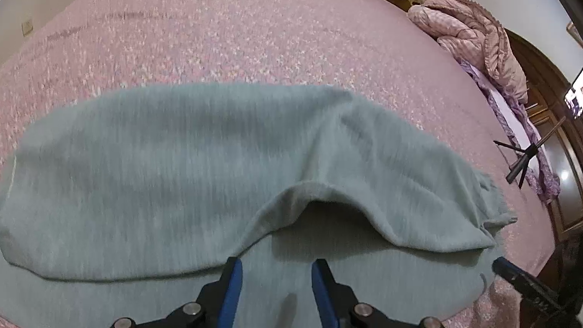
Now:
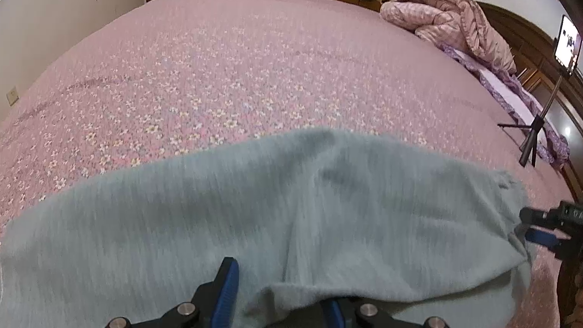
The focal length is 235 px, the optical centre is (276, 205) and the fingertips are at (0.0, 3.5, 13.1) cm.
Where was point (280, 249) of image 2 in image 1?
[296, 169]
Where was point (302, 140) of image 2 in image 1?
[327, 93]
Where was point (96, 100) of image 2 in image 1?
[137, 30]
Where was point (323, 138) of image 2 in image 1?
[343, 95]
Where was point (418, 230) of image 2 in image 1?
[404, 188]
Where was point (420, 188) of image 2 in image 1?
[411, 156]
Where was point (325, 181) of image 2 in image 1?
[342, 124]
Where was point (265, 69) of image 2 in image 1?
[296, 36]
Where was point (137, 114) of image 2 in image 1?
[180, 47]
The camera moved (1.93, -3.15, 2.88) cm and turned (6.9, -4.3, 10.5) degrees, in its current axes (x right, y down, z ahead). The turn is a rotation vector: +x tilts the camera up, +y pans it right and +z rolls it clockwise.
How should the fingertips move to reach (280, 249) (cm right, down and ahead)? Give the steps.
Same point in image 1: (296, 169)
Lens distortion: small
Corrected for the turn = (296, 169) rotated by (-6.9, 4.3, -10.5) degrees = (309, 193)
Parallax in y = 193 − 249 = -56 px
Pixels from centre = 193 − 205 = -12 px
Depth = (focal length × move down − pixels from centre × move ahead) / parallax = (235 × (-3.15) − (-12) × 2.88) / (-56) = (-740.25 − (-34.56)) / (-56) = -705.69 / (-56) = 12.6 cm
Right of the camera = (x − centre x) × depth / focal length = (280 − 276) × 12.6 / 235 = 0.2 cm
Down from the camera = (y − centre y) × depth / focal length = (249 − 205) × 12.6 / 235 = 2.4 cm
Offset = (right, down, depth) − fingertips = (0.2, 2.4, 12.6) − (0.0, 3.5, 13.1) = (0.2, -1.1, -0.5) cm
Would closing now pinch that exact spot? maybe
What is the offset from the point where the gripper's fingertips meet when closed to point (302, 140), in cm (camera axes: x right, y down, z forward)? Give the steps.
Same point in image 1: (327, 93)
Lens distortion: too large to triangulate
Depth by eye ≈ 15.1 cm
Right of the camera = (x − centre x) × depth / focal length = (302 − 276) × 15.1 / 235 = 1.7 cm
Down from the camera = (y − centre y) × depth / focal length = (140 − 205) × 15.1 / 235 = -4.2 cm
Offset = (right, down, depth) − fingertips = (1.7, -4.2, 15.1) − (0.0, 3.5, 13.1) = (1.7, -7.7, 2.0) cm
Would closing now pinch that exact spot? no
